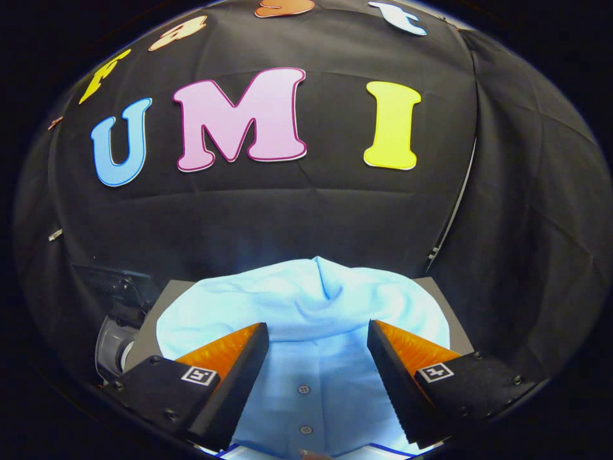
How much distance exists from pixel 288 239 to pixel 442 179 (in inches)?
20.91

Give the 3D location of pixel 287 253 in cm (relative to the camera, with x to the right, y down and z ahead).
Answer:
(-6.2, 8.5, 66.0)

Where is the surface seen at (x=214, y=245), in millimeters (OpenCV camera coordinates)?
(-301, 53, 634)

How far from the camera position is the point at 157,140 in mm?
439

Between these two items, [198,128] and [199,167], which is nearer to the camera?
[198,128]

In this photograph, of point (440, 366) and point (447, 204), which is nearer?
point (440, 366)

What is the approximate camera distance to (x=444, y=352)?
79mm

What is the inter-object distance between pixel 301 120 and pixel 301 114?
0.059 ft

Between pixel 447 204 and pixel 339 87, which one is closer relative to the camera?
pixel 339 87

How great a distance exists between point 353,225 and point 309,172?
0.739 feet

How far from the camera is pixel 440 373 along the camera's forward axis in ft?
0.178

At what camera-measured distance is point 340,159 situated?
0.512 meters

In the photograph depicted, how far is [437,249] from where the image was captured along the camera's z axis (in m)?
0.676

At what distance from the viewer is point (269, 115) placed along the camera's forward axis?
17.53 inches

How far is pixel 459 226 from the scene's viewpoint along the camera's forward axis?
1.902ft

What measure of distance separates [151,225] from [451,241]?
1.057 meters

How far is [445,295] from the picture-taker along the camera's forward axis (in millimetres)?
636
